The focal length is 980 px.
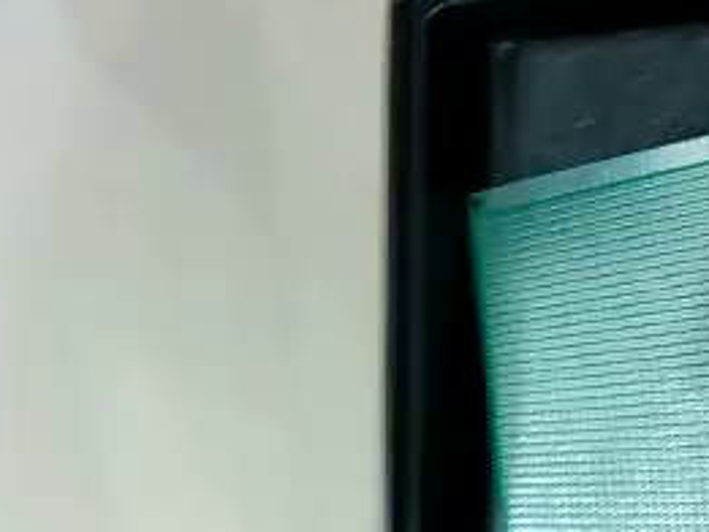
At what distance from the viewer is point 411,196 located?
0.24 m

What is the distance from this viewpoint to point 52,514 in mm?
411

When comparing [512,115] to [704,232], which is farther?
[512,115]

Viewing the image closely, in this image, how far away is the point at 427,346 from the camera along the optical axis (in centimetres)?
23.5

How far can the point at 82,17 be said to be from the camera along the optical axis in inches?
15.55

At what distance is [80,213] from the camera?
39.1 cm

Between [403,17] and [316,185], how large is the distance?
7.8cm

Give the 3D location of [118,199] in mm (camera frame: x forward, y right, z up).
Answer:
(373, -92, 27)

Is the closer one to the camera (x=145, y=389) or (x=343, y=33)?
(x=343, y=33)

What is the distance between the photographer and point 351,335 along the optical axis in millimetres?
291

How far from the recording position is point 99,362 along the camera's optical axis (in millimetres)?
383

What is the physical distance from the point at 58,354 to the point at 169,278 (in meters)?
0.09

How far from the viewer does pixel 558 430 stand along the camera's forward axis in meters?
0.23

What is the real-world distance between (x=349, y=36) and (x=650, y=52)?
10.7 cm

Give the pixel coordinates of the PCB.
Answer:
(639, 400)

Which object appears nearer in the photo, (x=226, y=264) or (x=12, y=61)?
(x=226, y=264)

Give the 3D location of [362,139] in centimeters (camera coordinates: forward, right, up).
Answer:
(28.9, 0.2, 3.8)

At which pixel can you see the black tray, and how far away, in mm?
[435, 354], 236 mm
